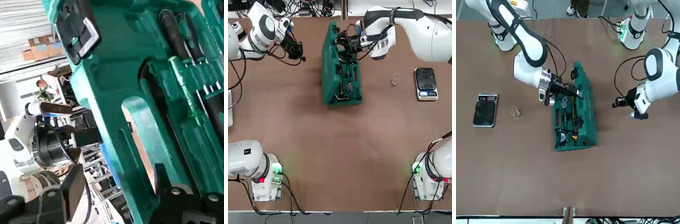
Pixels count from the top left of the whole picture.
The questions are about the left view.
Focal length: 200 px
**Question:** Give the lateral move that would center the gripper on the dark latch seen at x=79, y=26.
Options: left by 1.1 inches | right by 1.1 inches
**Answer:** left by 1.1 inches

